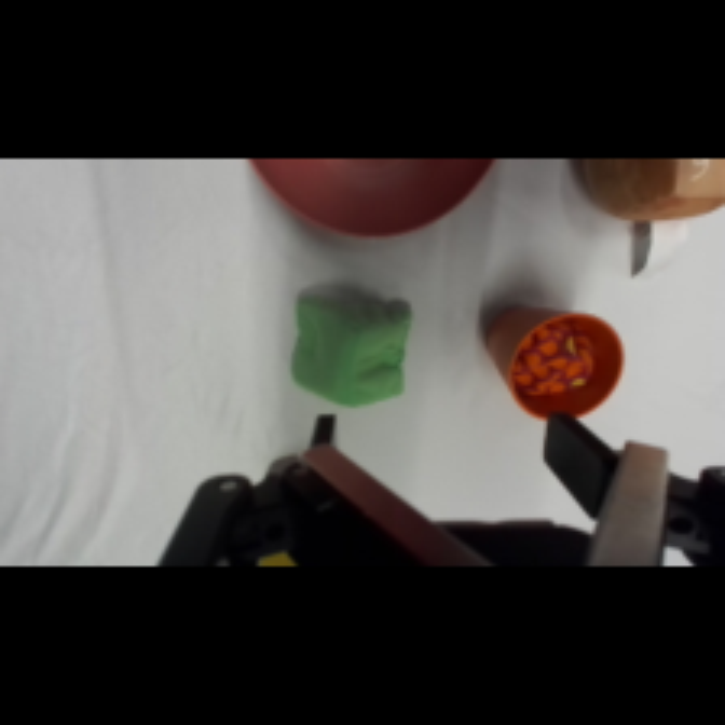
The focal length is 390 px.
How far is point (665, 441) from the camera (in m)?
0.392
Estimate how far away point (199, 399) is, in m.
0.356
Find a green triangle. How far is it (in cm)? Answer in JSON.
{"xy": [351, 341], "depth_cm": 29.7}
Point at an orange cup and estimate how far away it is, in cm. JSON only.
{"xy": [555, 360], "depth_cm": 28.2}
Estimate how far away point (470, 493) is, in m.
0.403
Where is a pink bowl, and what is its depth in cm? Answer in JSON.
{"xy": [373, 189], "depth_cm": 29.0}
